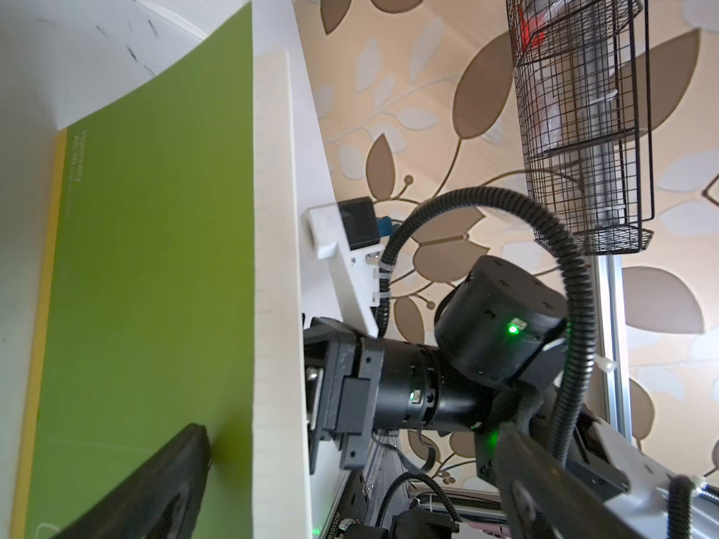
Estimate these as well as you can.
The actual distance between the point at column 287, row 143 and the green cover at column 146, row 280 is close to 7.9 centimeters.
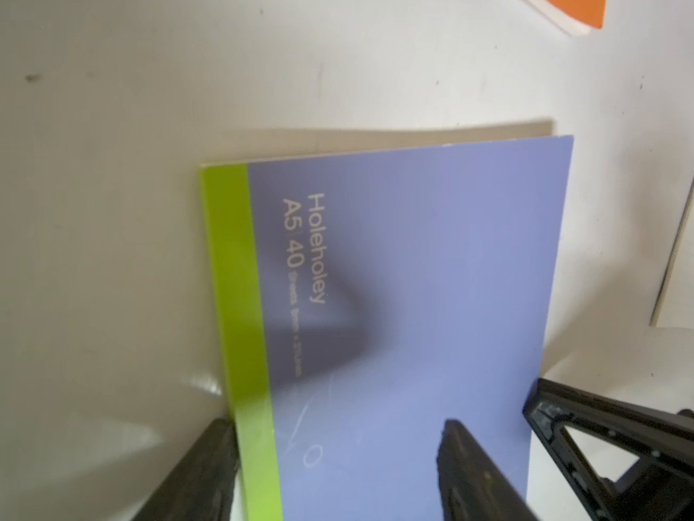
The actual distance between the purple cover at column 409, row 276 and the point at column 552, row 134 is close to 8.9 centimeters.
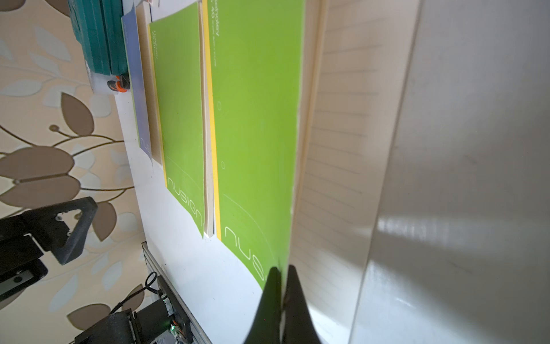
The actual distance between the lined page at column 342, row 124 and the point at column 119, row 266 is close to 85.6 centimeters.
